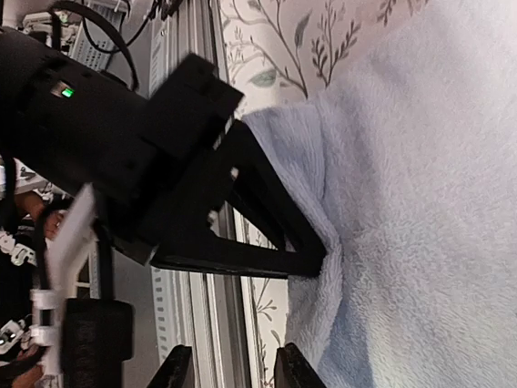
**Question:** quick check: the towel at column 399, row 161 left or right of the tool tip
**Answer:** right

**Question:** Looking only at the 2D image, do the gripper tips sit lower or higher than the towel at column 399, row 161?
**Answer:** lower

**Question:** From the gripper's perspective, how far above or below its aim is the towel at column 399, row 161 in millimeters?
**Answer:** up by 49 mm

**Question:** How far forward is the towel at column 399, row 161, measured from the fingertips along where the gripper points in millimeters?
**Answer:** 58 mm

